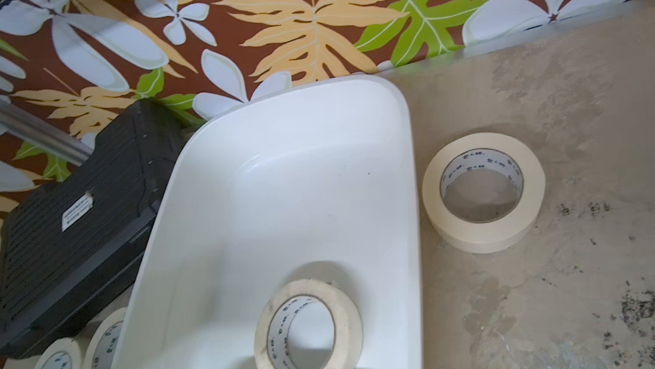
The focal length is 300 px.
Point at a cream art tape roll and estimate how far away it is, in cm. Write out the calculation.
Position in the image: (495, 152)
Opposite edges: (430, 219), (540, 164)
Apparent span = sqrt((540 - 430)**2 + (219 - 164)**2) = 123 px
Real span ~ 11.7 cm
Distance = focal length * real span / apparent span = 300 * 11.7 / 123 = 28.5 cm
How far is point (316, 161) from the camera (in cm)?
43.2
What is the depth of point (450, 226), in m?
0.299
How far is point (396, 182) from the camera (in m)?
0.376
